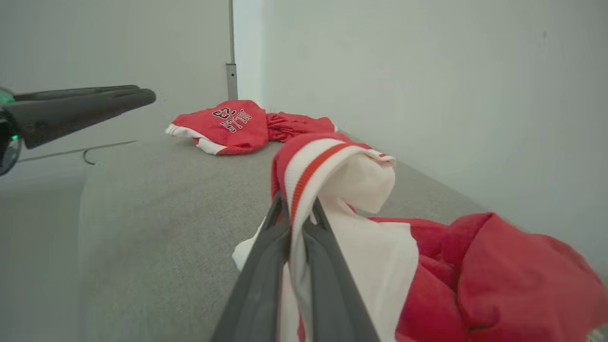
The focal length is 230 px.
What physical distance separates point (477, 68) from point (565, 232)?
0.338 meters

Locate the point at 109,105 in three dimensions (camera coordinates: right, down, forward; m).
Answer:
(-0.143, -0.062, 0.165)

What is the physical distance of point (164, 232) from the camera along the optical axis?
9.83 inches

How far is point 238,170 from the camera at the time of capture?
13.61 inches

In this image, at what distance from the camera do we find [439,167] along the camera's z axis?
1.778ft

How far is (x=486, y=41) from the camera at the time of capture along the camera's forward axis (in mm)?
417

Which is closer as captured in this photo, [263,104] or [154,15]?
[154,15]

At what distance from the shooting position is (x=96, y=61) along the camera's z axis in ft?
2.487

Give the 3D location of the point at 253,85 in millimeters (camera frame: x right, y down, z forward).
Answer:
(-255, -520, 1155)

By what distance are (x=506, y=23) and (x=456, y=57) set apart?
90 mm

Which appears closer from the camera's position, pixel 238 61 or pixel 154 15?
pixel 154 15

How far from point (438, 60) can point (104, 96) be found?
1.901 ft

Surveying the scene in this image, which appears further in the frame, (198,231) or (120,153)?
(120,153)

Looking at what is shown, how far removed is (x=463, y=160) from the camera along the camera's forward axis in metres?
0.497

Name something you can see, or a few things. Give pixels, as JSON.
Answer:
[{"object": "hem", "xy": [332, 166]}]

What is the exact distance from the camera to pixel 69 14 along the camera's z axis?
2.174 feet

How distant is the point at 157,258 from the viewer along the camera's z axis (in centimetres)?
22.3

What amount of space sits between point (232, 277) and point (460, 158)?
520 mm
